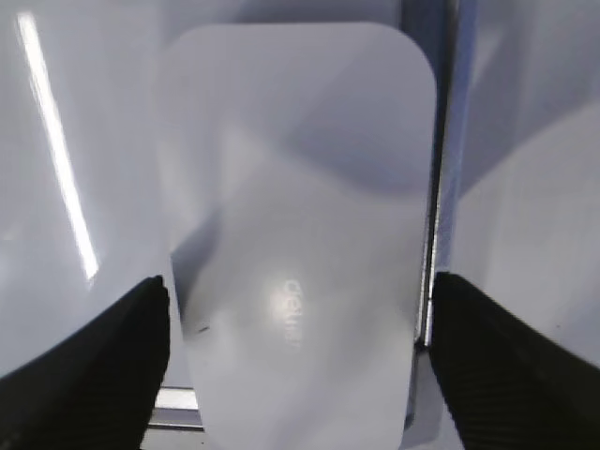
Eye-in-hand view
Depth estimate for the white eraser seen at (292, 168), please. Roughly 10.6 cm.
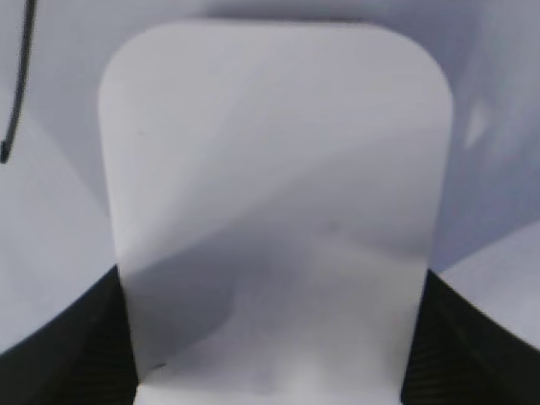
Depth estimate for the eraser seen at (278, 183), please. Roughly 8.6 cm.
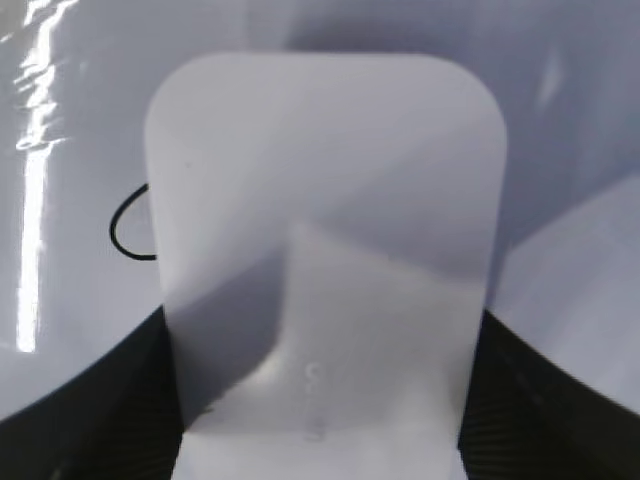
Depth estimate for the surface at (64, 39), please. Roughly 12.5 cm.
